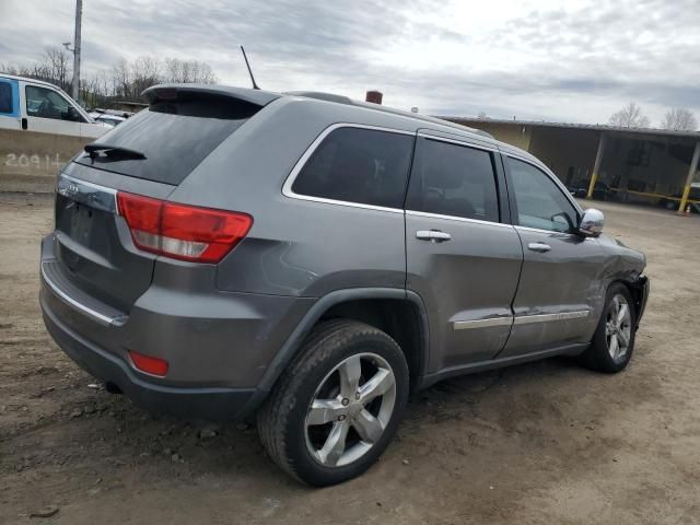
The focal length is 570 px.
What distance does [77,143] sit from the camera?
459 inches

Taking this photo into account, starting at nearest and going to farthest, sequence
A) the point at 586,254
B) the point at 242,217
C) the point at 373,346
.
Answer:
the point at 242,217 → the point at 373,346 → the point at 586,254

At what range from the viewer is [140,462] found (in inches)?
115

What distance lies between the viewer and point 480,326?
11.3 ft

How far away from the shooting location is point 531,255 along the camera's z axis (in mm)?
3711

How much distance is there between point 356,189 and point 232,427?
5.24 feet

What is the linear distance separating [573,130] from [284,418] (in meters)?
37.8

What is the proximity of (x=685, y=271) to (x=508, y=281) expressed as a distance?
9.26 metres

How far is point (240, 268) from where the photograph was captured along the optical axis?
2369mm

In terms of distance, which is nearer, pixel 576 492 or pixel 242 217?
pixel 242 217

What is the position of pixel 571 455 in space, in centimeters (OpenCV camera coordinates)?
(133, 116, 344)

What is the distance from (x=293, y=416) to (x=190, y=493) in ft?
2.13

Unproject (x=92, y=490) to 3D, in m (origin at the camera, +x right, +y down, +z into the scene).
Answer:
(-1.19, 1.05, 2.64)

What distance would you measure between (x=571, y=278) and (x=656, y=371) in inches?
66.5

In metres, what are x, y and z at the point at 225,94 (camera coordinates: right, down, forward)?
(-0.59, -0.80, 2.74)

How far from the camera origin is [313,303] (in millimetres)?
2555

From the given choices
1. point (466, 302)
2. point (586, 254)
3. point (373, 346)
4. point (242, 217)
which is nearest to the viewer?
point (242, 217)

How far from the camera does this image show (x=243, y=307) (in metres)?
2.38

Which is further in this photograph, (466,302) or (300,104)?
(466,302)

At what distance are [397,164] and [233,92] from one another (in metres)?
0.92

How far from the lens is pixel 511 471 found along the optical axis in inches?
125

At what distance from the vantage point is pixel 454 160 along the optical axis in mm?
3404

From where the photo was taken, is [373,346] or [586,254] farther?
[586,254]
